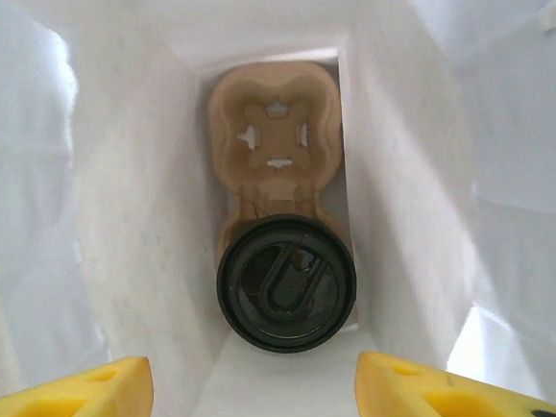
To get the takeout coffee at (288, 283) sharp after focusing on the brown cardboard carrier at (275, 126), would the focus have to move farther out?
No
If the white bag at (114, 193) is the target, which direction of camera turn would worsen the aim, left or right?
Right
